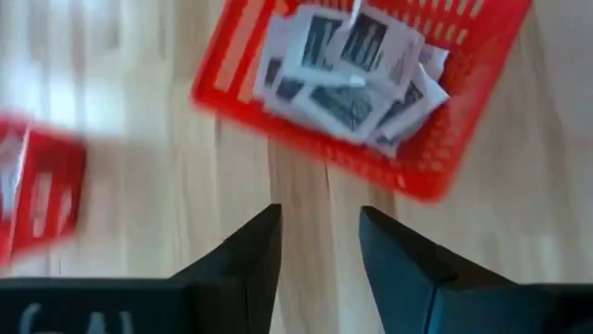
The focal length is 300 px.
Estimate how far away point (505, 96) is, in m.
0.192
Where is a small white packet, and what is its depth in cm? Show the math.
Location: (373, 50)
Edge pixels: (338, 30), (414, 67)
Size in the image = √((414 - 338)² + (67 - 30)²) = 85 px
Real size ≈ 5.5 cm
Depth = focal length · real size / size in the image = 300 · 5.5 / 85 = 19.4 cm
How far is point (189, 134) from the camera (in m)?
0.250
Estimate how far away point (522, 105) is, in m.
0.189
